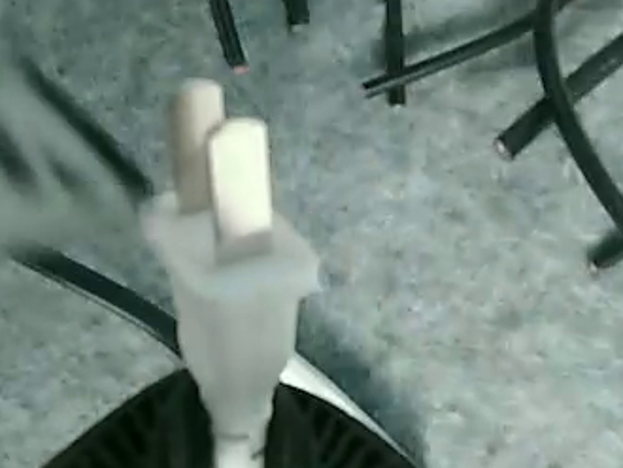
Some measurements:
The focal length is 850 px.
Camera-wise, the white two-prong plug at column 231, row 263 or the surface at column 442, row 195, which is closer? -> white two-prong plug at column 231, row 263
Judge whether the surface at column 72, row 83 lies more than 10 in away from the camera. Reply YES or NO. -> NO
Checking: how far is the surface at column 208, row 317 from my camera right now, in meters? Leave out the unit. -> 0.088
